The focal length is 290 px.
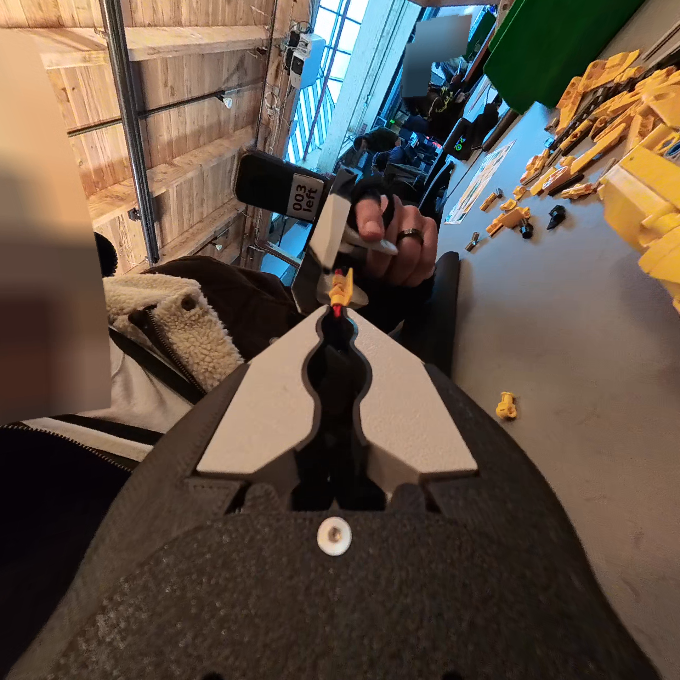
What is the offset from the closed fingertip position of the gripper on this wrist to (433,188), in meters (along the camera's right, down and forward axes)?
(0.282, -0.440, 0.703)

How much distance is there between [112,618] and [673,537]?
0.147 metres

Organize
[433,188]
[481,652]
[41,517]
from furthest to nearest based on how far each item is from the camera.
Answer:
[433,188] > [41,517] > [481,652]

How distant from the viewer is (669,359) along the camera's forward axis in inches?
4.48

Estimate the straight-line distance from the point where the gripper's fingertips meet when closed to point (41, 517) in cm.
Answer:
25.4

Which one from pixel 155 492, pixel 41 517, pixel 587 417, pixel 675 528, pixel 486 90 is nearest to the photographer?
pixel 155 492

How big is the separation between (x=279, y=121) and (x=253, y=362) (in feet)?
19.074

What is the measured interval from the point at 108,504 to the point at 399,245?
12.15 inches

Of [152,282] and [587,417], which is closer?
[587,417]

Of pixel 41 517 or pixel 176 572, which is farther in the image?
pixel 41 517

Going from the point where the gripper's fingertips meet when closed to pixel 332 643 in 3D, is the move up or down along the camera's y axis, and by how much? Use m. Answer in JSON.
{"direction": "down", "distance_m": 0.056}

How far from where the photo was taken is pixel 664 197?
9.6cm

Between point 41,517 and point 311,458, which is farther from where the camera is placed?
point 41,517

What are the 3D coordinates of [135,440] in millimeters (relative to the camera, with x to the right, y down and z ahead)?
(-172, 85, 241)

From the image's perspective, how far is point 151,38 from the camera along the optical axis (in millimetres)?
2486

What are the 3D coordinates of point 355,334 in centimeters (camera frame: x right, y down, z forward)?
(0.6, -0.2, 11.2)

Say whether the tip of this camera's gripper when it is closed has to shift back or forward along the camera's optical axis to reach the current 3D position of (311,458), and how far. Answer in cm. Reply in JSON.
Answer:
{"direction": "back", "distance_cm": 7.9}

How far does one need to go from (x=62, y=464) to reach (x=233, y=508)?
0.821 ft

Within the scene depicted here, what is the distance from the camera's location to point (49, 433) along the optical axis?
21.4 cm

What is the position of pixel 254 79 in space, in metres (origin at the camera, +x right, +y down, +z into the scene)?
(-1.235, -3.750, 4.101)

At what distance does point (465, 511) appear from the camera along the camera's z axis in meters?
0.057

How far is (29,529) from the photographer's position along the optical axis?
193mm

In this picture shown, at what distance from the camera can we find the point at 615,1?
0.285 metres

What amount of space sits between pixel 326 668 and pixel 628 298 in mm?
191

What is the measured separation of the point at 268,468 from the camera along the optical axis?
65 millimetres

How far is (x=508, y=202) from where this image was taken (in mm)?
323

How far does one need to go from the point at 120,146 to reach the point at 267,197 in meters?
3.922
